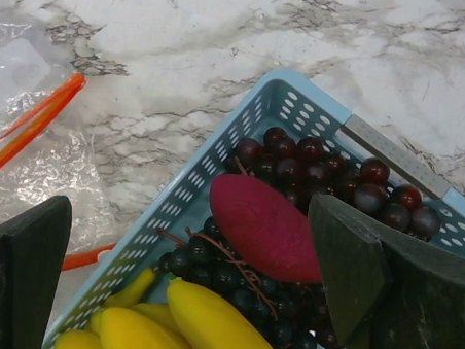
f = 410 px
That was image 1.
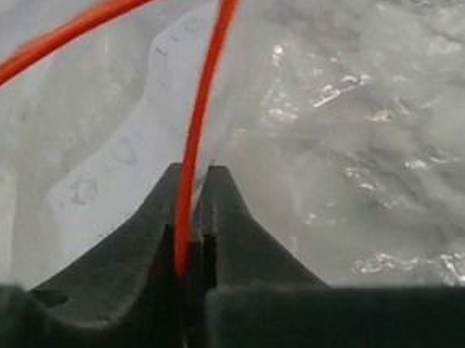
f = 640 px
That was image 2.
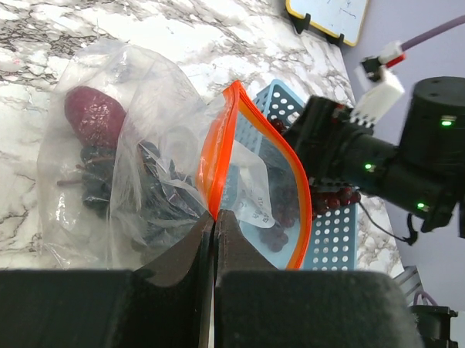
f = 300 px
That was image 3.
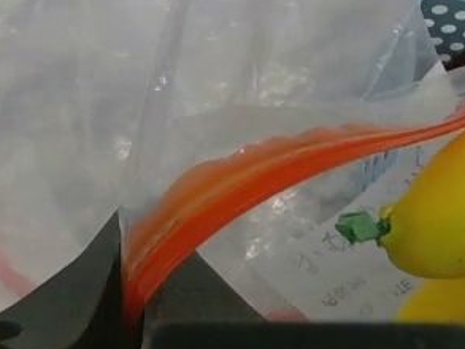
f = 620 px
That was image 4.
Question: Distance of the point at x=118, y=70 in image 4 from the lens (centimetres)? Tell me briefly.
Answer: Maybe 36.4 centimeters.

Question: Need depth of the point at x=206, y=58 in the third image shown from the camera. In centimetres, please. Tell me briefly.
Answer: Somewhere near 44.4 centimeters.

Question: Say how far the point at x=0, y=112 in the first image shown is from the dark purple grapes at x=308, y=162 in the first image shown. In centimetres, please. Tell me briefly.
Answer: Straight line: 29.4 centimeters.

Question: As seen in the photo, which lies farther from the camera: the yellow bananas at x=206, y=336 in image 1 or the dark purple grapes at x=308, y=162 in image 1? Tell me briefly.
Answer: Farther: the dark purple grapes

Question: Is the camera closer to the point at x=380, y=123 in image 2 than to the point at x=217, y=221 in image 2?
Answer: nope

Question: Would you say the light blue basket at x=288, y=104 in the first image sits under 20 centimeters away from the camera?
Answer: nope

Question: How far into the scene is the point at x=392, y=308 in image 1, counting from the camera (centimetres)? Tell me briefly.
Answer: Estimated at 9.0 centimeters.

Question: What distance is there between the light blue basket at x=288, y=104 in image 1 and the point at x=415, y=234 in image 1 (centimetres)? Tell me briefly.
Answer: Somewhere around 12.9 centimeters.

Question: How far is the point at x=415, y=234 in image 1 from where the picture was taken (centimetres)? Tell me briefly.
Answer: Approximately 28.7 centimeters.

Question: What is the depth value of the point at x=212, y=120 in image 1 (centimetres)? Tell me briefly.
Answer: Somewhere near 36.9 centimeters.

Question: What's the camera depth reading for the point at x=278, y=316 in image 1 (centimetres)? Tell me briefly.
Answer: 29.1 centimeters, roughly.

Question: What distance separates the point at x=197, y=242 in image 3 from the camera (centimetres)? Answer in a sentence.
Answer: Its depth is about 9.9 centimeters.

